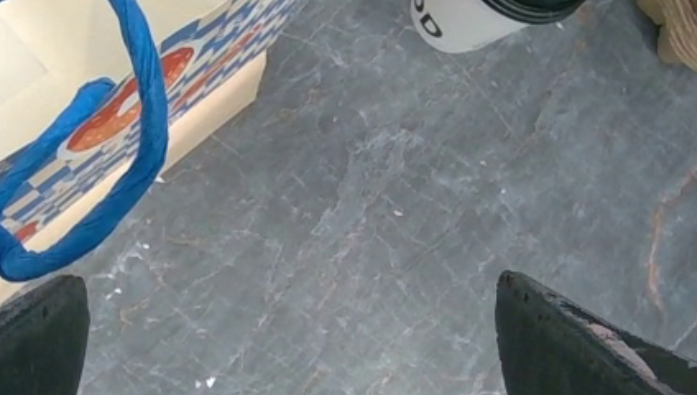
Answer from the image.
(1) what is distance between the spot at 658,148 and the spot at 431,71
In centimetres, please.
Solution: 18.6cm.
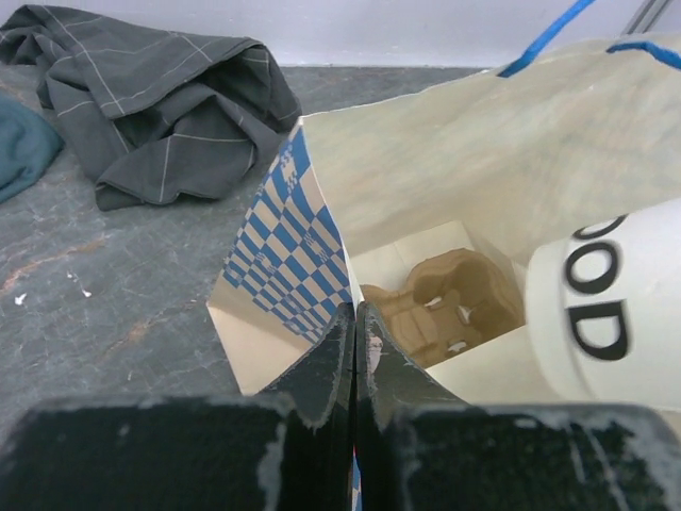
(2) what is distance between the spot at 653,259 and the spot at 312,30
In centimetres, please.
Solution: 61.8cm.
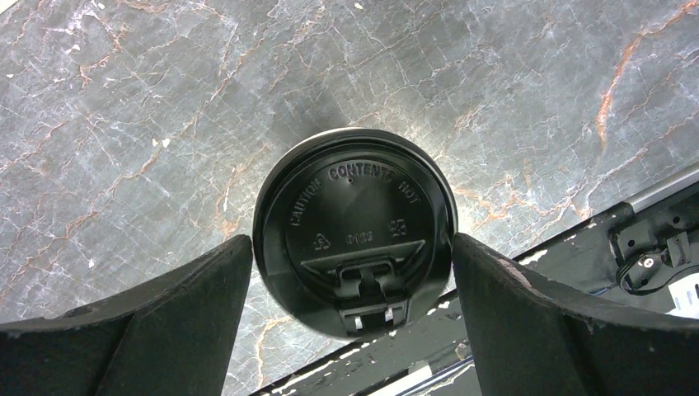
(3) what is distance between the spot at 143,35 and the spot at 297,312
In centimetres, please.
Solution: 21.0cm.
